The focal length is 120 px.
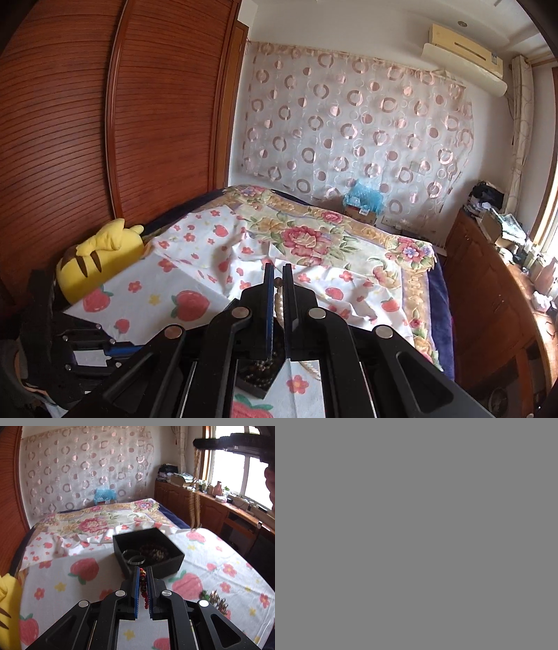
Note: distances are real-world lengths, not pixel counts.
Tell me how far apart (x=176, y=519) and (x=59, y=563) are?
43.28 inches

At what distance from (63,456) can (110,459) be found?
2.537ft

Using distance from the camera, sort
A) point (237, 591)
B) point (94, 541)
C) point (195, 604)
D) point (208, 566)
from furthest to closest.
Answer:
1. point (94, 541)
2. point (208, 566)
3. point (237, 591)
4. point (195, 604)

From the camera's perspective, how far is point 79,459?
140.6 centimetres

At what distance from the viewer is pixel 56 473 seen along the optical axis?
53.46 inches

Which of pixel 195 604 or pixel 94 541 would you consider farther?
pixel 94 541

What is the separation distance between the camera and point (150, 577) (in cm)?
10.0

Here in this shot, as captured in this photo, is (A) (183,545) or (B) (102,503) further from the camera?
(B) (102,503)

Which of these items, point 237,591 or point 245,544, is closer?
point 237,591

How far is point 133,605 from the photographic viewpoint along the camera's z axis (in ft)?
0.228

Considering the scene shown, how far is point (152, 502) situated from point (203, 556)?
1187mm

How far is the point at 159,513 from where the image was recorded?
4.110 feet

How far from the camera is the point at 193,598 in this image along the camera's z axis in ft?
0.684

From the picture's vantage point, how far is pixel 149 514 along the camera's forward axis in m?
1.247

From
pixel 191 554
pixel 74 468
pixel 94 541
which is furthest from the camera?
pixel 74 468

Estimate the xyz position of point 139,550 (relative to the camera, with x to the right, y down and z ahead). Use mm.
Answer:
(4, 33, 322)

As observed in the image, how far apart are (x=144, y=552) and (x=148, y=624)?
18.2cm

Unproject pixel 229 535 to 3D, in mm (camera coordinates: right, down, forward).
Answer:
(1313, -39, 1333)

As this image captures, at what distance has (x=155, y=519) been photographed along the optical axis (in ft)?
3.761

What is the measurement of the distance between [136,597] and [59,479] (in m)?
2.073

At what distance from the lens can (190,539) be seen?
1.282ft

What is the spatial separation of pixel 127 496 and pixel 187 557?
1958mm

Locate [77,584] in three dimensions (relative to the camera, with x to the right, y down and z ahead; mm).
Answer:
(-136, 103, 230)
